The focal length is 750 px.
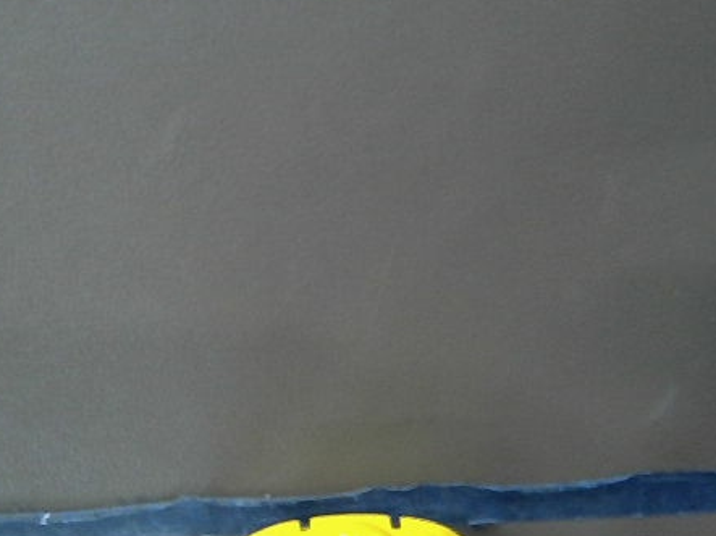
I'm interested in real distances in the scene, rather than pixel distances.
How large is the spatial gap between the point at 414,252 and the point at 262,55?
45 millimetres

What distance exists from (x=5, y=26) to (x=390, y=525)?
11.3cm

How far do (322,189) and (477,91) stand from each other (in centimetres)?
3.3

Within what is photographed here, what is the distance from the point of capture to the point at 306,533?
0.138m

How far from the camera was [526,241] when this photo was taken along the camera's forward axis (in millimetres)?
143

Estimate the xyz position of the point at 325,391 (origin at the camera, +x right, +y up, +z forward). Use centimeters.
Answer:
(-0.6, -2.4, 14.7)

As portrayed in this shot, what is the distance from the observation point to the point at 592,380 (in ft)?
0.493

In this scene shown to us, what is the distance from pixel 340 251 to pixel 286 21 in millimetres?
42

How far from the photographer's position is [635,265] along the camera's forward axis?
146 mm

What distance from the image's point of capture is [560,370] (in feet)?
0.490

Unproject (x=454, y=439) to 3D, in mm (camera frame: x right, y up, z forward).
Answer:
(19, -34, 151)

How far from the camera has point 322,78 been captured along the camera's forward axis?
13.4 centimetres

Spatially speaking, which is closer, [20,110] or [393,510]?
[20,110]

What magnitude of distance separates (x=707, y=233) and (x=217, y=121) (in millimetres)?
94

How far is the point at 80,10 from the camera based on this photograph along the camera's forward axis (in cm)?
12.8

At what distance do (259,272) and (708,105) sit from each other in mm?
88

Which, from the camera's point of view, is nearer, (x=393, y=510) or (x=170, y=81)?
(x=170, y=81)

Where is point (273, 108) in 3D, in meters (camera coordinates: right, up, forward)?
(-0.015, 0.029, 0.135)

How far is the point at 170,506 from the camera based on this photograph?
0.150 m

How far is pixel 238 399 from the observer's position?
5.74 inches
